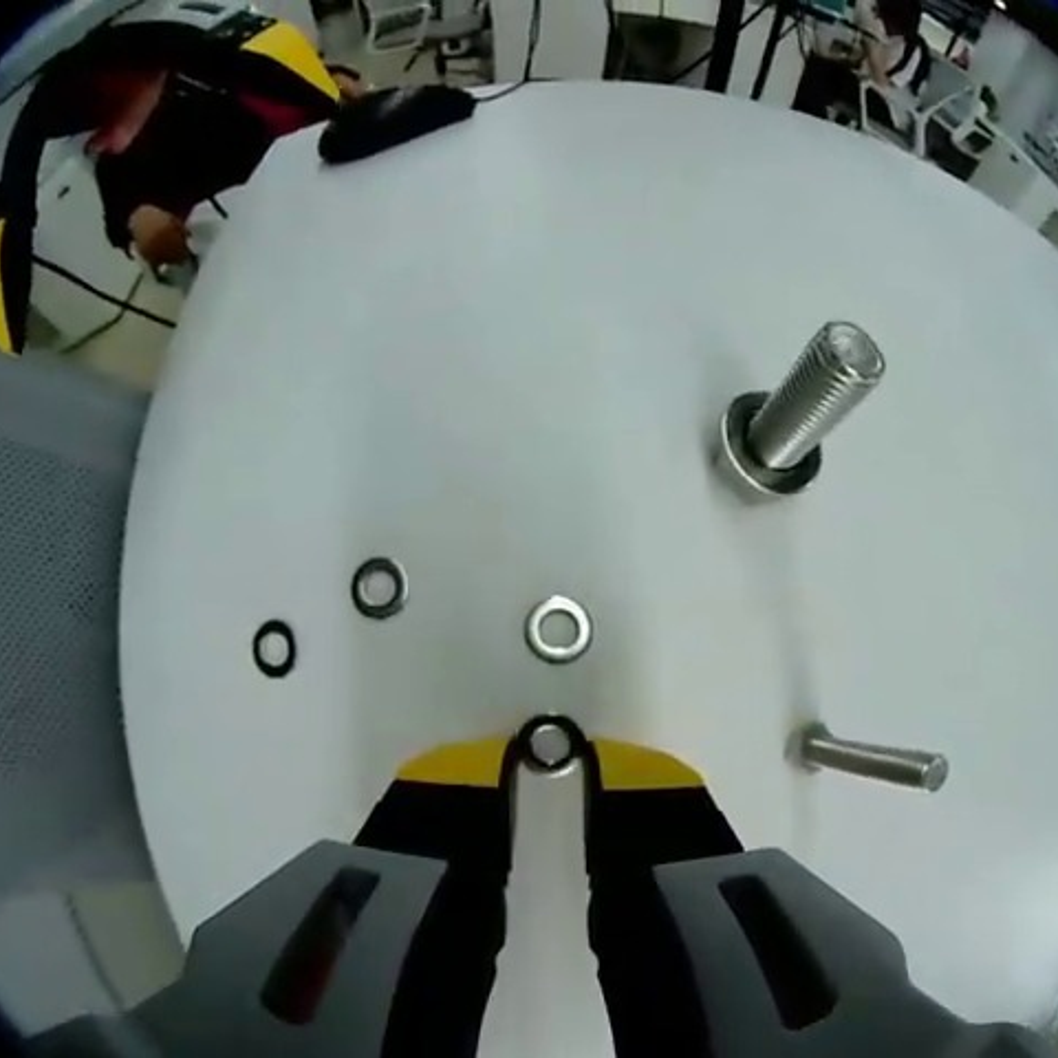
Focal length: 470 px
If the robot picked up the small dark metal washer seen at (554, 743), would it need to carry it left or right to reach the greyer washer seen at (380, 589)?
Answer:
Left.
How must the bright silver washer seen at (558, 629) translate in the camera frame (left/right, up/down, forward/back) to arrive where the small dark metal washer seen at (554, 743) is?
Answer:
Left 0.1 cm; down 3.2 cm; back 0.9 cm.
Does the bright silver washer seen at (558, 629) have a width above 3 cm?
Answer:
No.
